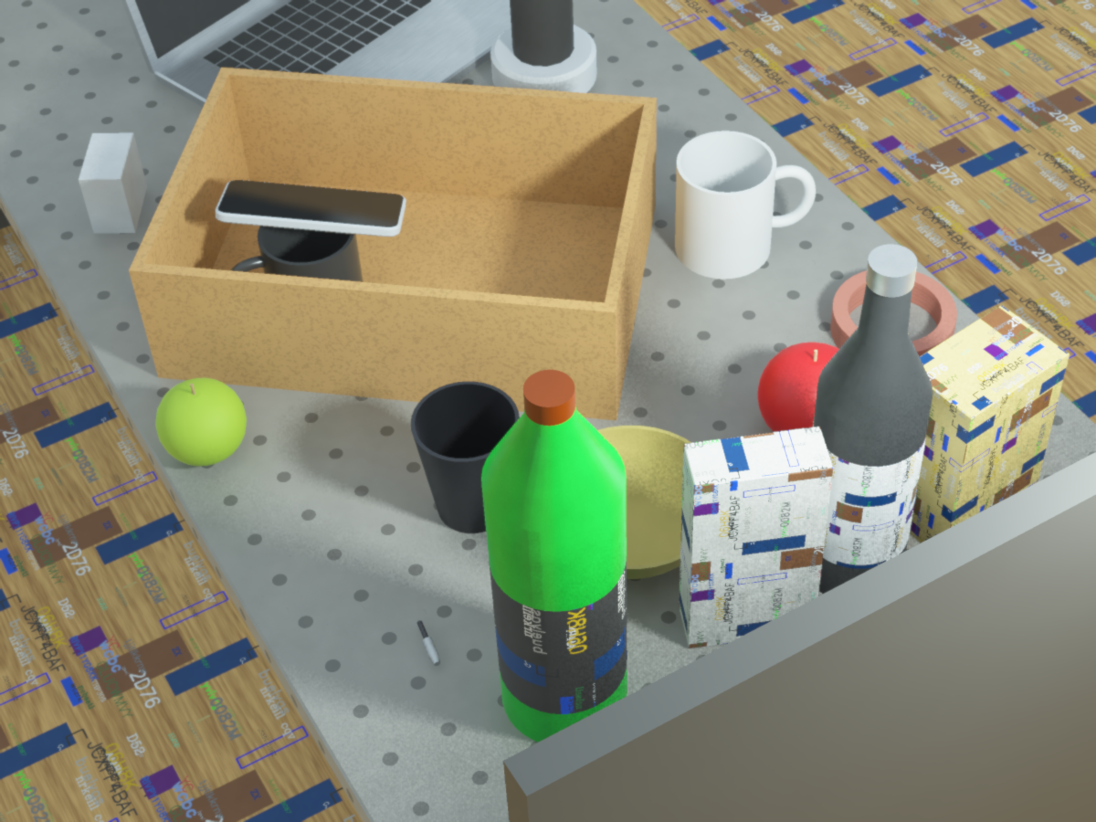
Prompt: Where along the depth axis is the plug seen at 429,645, counting from the camera?
A) 71cm
B) 20cm
C) 132cm
D) 38cm
Response: C

Prompt: Can you tell how far the bottle seen at 873,425 is from the camera?
A) 58cm
B) 120cm
C) 28cm
Response: B

Prompt: Pixel 783,423 is how far from the camera?
A) 66cm
B) 96cm
C) 45cm
D) 140cm
Response: D

Prompt: Distance of the box seen at 112,183 from the lens?
A) 45cm
B) 85cm
C) 160cm
D) 301cm
Response: C

Prompt: How far off is pixel 367,353 from whoever took this picture?
A) 248cm
B) 145cm
Response: B

Prompt: How far does the cup seen at 460,434 sit from the box seen at 112,183?
A) 250cm
B) 43cm
C) 139cm
D) 77cm
Response: B

